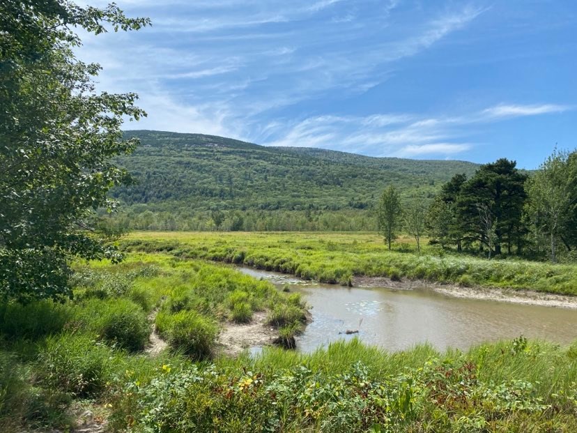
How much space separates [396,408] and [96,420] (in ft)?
14.0

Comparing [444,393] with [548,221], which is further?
[548,221]

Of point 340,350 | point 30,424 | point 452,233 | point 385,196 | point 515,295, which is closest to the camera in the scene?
point 30,424

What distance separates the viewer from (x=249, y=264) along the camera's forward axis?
137ft

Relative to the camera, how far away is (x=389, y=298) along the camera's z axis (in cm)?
2552

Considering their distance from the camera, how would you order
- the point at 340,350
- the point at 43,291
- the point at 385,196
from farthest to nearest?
the point at 385,196 → the point at 340,350 → the point at 43,291

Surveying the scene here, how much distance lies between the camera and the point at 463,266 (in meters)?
30.7

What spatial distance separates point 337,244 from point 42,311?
47.1 m

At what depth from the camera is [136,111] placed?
8328 millimetres

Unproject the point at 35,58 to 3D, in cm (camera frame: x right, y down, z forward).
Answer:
(-421, -263, 610)

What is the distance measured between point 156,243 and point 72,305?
154 feet

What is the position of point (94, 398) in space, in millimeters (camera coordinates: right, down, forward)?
(-3208, 3006, 6074)

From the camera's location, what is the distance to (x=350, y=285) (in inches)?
1191

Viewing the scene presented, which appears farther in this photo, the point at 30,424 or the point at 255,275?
the point at 255,275

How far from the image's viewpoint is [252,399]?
15.7ft

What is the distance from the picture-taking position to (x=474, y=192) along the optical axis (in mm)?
42531

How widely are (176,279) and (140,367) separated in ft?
45.2

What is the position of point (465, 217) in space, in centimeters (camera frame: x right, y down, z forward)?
(2065, 16, 4278)

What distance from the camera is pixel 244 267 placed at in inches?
1630

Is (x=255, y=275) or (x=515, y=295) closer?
(x=515, y=295)

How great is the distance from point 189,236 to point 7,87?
73215 millimetres

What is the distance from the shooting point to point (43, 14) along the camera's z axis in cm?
645

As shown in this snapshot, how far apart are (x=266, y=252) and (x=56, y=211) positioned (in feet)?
120
